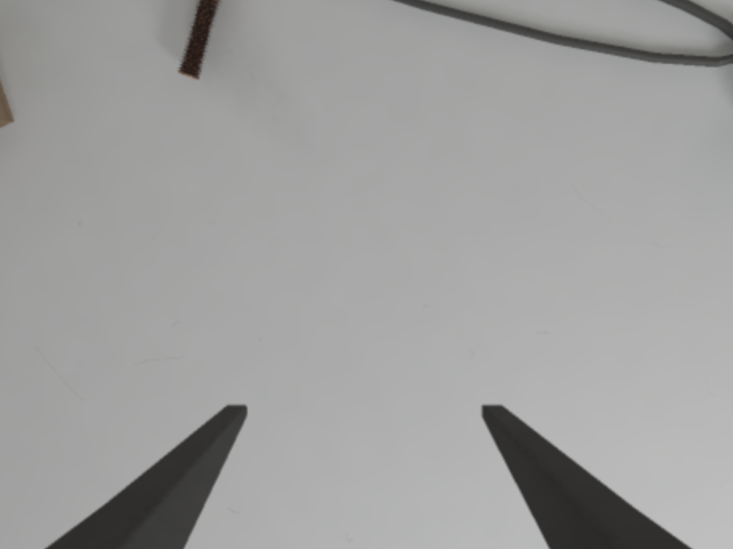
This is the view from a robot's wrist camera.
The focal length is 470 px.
point column 650, row 267 lateral offset from the jaws: 106mm right.
offset from gripper axis to point column 221, row 537: 79mm left, 124mm down.
end-effector offset to point column 701, row 471: 131mm right, 44mm down, 55mm forward.
forward end effector travel left to point column 650, row 267: 49mm.
gripper-frame up/down to point column 650, row 267: 35mm up.
